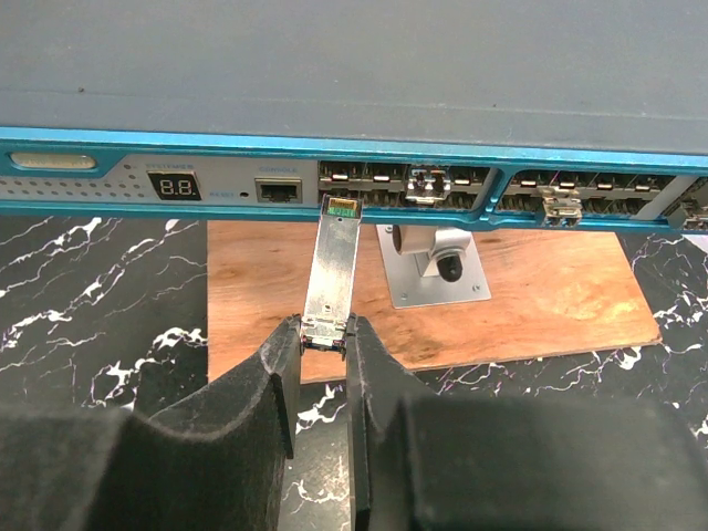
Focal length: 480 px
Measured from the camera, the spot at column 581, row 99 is 6.6 inches away.
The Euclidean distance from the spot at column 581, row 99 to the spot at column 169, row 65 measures 5.6 inches.
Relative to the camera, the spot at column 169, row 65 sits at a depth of 6.3 inches.
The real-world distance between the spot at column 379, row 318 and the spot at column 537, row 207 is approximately 11.0 inches.
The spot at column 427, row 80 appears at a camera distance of 6.5 inches.
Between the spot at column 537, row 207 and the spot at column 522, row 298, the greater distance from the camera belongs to the spot at column 522, row 298.
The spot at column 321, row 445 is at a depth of 15.8 inches.
